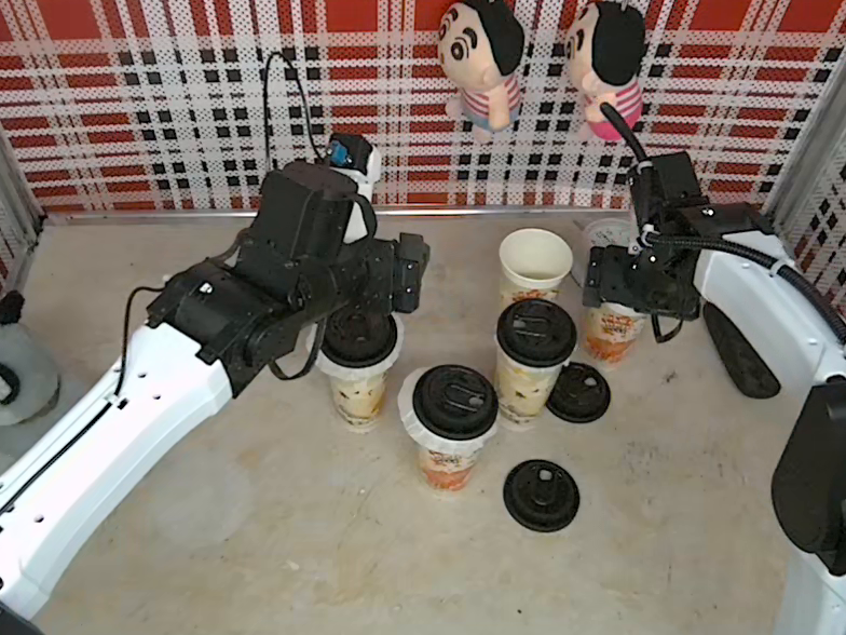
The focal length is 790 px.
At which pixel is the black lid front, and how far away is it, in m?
(542, 496), 0.926 m
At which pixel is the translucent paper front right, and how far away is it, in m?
(417, 427), 0.809 m
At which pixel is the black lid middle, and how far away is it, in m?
(453, 400), 0.811 m
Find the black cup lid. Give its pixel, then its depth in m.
(362, 335), 0.863 m
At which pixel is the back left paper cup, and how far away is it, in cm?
(531, 259), 97.7 cm
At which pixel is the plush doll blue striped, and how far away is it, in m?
(479, 56), 0.933 m
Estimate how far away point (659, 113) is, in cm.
115.9
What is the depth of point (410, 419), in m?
0.81
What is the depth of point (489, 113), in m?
1.00
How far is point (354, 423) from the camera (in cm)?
97.9
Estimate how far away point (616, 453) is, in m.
0.98
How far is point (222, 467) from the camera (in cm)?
96.8
